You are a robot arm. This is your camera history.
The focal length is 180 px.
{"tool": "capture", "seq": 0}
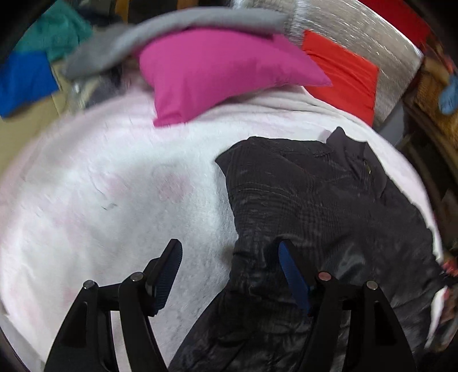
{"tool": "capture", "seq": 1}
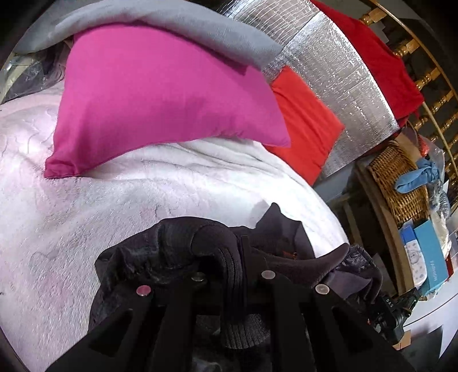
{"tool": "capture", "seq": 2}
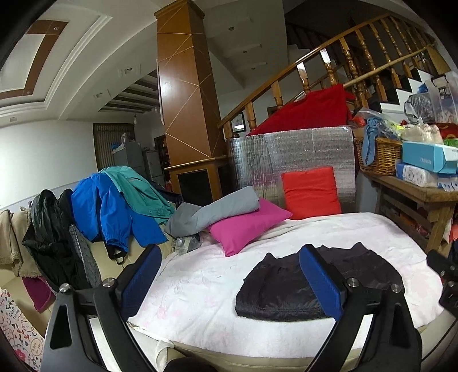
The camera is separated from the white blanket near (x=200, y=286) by 59.8 centimetres.
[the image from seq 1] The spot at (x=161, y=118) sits 15.6 centimetres from the camera.
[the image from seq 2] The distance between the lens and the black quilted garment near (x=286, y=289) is 42.9 centimetres.
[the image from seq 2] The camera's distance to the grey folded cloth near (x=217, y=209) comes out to 91.7 centimetres.
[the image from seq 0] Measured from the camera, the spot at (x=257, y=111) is 32.9 centimetres away.
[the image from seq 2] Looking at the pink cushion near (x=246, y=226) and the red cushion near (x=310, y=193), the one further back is the red cushion.
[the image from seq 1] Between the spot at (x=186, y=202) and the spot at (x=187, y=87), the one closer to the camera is the spot at (x=187, y=87).
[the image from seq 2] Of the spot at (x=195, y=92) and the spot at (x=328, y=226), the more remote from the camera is the spot at (x=195, y=92).
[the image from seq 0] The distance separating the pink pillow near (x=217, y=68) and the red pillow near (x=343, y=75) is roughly 62.1 centimetres.
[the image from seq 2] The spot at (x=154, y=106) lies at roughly 419.9 centimetres from the camera.
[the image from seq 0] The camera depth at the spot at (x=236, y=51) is 20.9 centimetres.
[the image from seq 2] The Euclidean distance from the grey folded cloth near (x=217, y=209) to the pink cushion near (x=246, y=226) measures 18.9 centimetres.
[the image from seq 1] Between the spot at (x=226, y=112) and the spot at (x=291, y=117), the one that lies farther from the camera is the spot at (x=291, y=117).
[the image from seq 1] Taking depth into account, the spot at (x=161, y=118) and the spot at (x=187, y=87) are 4.2 centimetres apart.
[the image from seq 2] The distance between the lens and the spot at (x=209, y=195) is 132.4 centimetres.
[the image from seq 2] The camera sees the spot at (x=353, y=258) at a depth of 45.8 centimetres.
